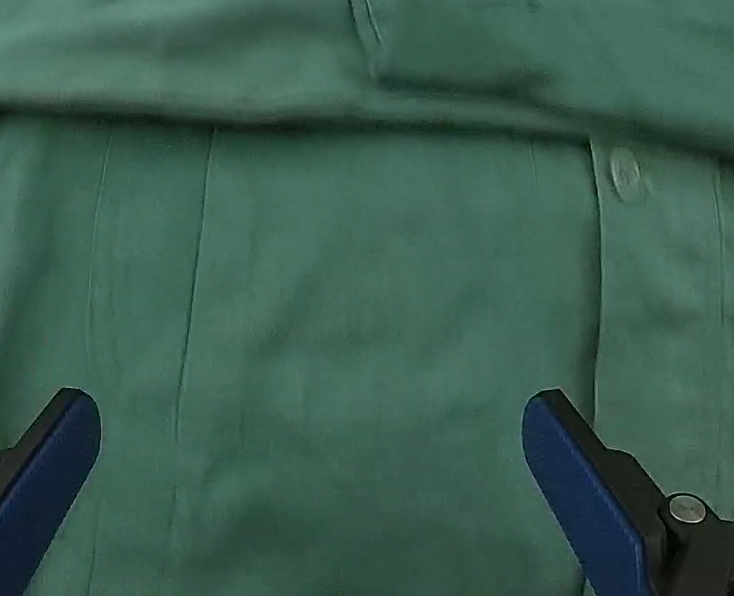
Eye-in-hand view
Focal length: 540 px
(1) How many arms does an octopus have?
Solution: An octopus has eight arms.
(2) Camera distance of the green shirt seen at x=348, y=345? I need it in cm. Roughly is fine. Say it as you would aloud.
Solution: sixteen centimetres
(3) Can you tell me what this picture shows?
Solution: A green garment with a button and stitched seams fills the view, with the two jaws of a gripper reaching in from the bottom corners.
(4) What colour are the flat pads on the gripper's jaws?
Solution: Dark blue
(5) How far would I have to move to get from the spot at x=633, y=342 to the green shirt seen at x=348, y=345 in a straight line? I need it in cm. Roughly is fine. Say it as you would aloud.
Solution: ten centimetres
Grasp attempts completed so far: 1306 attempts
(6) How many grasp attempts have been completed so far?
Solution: 1306 attempts
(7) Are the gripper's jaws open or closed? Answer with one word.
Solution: Open
